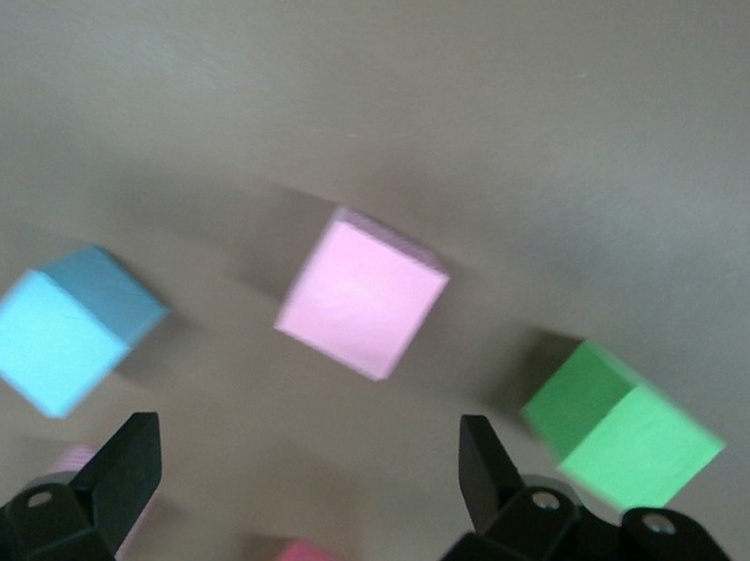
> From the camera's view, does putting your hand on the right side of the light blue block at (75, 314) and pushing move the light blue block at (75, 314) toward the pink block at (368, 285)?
no
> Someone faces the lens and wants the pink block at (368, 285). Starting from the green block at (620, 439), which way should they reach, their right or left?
right
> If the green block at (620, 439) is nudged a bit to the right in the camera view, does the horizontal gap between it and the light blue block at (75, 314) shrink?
no
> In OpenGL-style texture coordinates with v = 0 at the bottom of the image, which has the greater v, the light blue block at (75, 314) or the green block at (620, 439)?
the light blue block
